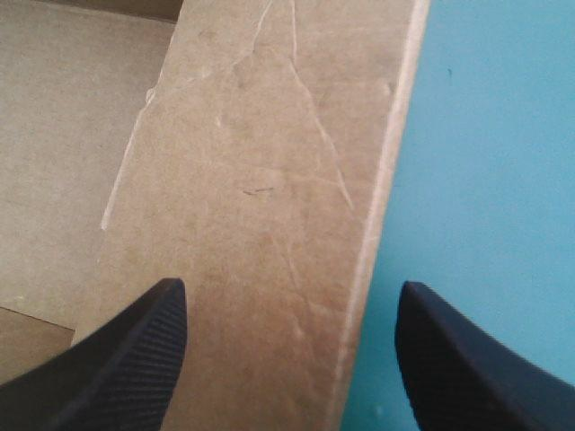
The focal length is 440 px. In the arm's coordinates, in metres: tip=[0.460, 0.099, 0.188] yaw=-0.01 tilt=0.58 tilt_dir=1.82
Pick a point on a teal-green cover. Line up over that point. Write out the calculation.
Teal-green cover: pixel (485, 180)
Going straight down, the gripper lands at: (320, 299)
Offset right in the image ~ 0.081 m
Offset up in the image ~ 0.060 m
Image right, in the arm's axes = (cos(yaw), sin(yaw)) = (cos(-0.01), sin(-0.01)) = (1.000, -0.010)
Image up, in the arm's axes = (-sin(yaw), cos(yaw)) = (0.010, 1.000)
Move = offset right * image right + offset up * image up = 0.081 * (1.000, -0.010) + 0.060 * (0.010, 1.000) = (0.082, 0.059) m
Goal = tip + move = (0.460, 0.099) + (0.082, 0.059) = (0.542, 0.158) m
Length of the move = sqrt(0.082**2 + 0.059**2) = 0.101 m
Lined up already (within 0.02 m)? 0.101 >= 0.02, so no
